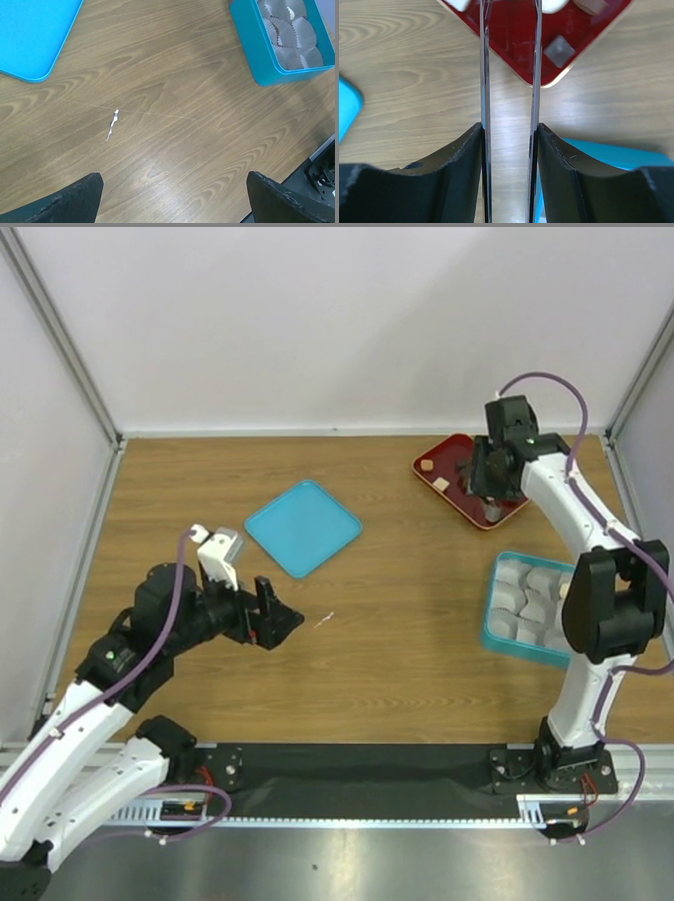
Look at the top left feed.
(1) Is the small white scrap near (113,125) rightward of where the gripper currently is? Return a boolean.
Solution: False
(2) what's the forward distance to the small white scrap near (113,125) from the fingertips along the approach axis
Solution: About 16.6 centimeters
